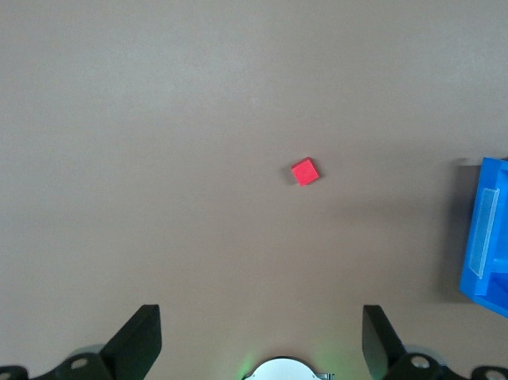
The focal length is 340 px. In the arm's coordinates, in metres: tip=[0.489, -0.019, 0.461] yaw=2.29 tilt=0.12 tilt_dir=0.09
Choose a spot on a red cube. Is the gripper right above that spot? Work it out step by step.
Red cube: pixel (305, 174)
Going straight down, the gripper lands at: (296, 185)
Gap right in the image: about 0.016 m
Gap up in the image: about 0.022 m
Image right, in the arm's axes = (cos(yaw), sin(yaw)) = (cos(2.29), sin(2.29)) = (-0.659, 0.752)
Image up, in the arm's axes = (-sin(yaw), cos(yaw)) = (-0.752, -0.659)
Move = gap right * image right + gap up * image up = 0.016 * (-0.659, 0.752) + 0.022 * (-0.752, -0.659) = (-0.027, -0.002) m
Goal = tip + move = (0.489, -0.019) + (-0.027, -0.002) = (0.462, -0.021) m
Length of the move = sqrt((-0.027)^2 + (-0.002)^2) = 0.027 m
Lined up (within 0.02 m)? 0.027 >= 0.02, so no
